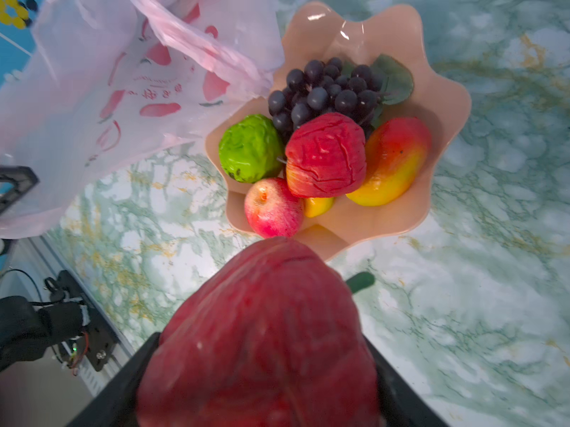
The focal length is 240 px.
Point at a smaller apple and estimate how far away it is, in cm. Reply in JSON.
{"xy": [274, 209], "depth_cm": 22.3}
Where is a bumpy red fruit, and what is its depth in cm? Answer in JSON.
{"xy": [260, 324], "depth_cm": 6.0}
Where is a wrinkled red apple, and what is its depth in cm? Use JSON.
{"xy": [326, 155], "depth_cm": 18.2}
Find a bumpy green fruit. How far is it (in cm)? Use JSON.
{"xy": [249, 148], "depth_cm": 24.0}
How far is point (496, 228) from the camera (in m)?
0.23
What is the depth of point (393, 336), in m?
0.26
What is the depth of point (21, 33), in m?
0.44
